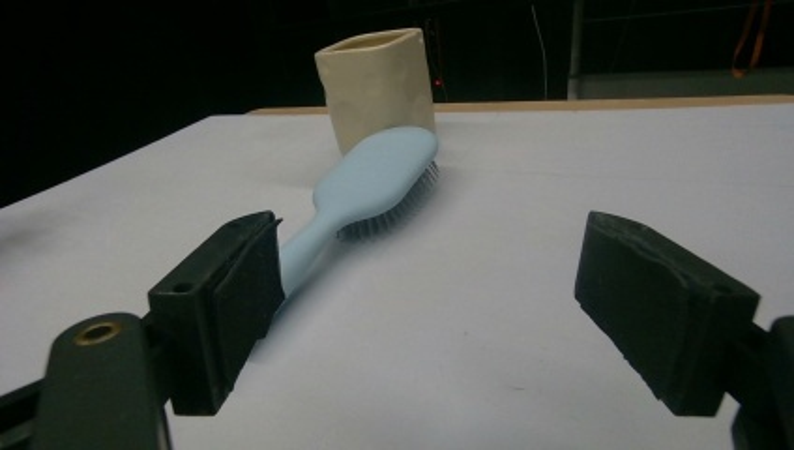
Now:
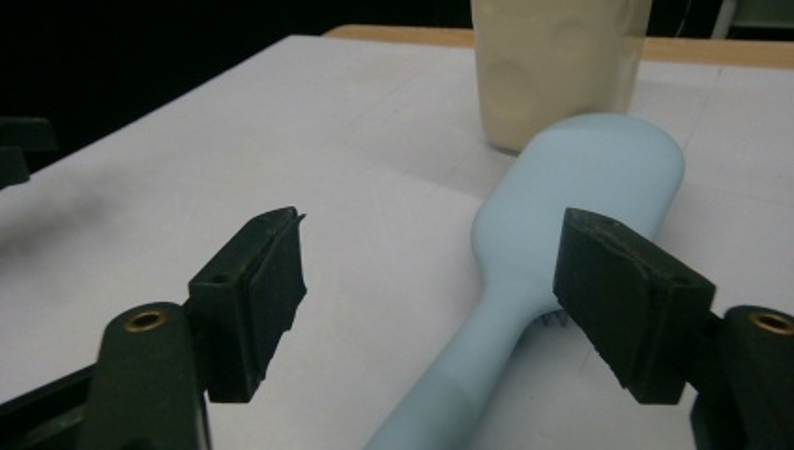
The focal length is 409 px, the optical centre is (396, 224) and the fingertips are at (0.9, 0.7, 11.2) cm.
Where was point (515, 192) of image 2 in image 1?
[341, 170]
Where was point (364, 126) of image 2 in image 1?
[263, 164]
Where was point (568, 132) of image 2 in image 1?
[375, 137]
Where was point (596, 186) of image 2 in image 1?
[382, 159]
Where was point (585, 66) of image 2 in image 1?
[383, 99]
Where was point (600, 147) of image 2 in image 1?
[389, 140]
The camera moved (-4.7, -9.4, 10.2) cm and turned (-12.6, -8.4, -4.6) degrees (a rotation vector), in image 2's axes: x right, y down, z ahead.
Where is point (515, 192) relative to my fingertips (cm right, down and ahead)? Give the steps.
Same point in image 1: (341, 170)
Lens distortion: small
Without the rotation = (341, 170) rotated by (12.6, 8.4, 4.6) degrees = (409, 73)
Disparity in y = 73 - 192 = -119 px
Pixels from centre = 73 - 224 = -151 px
Depth = (focal length · move down - pixels from centre · move ahead) / disparity = (409 · (-9.4) - (-151) · 10.2) / (-119) = (-3844.6 - (-1540.2)) / (-119) = -2304.4 / (-119) = 19.4 cm
Right of the camera = (x - centre x) · depth / focal length = (515 - 396) · 19.4 / 409 = 5.6 cm
Down from the camera = (y - centre y) · depth / focal length = (192 - 224) · 19.4 / 409 = -1.5 cm
From the fingertips = (right, down, depth) - fingertips = (5.6, -1.5, 19.4) - (0.9, 0.7, 11.2) = (4.7, -2.2, 8.2) cm
Would the fingertips close on that exact spot? no
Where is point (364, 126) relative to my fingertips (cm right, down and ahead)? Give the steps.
Same point in image 1: (263, 164)
Lens distortion: small
Without the rotation = (263, 164) rotated by (12.6, 8.4, 4.6) degrees = (330, 63)
Disparity in y = 63 - 126 = -63 px
Pixels from centre = 63 - 224 = -161 px
Depth = (focal length · move down - pixels from centre · move ahead) / disparity = (409 · (-9.4) - (-161) · 10.2) / (-63) = (-3844.6 - (-1642.2)) / (-63) = -2202.4 / (-63) = 35.0 cm
Right of the camera = (x - centre x) · depth / focal length = (364 - 396) · 35.0 / 409 = -2.7 cm
Down from the camera = (y - centre y) · depth / focal length = (126 - 224) · 35.0 / 409 = -8.4 cm
From the fingertips = (right, down, depth) - fingertips = (-2.7, -8.4, 35.0) - (0.9, 0.7, 11.2) = (-3.6, -9.1, 23.8) cm
Would the fingertips close on that exact spot? no
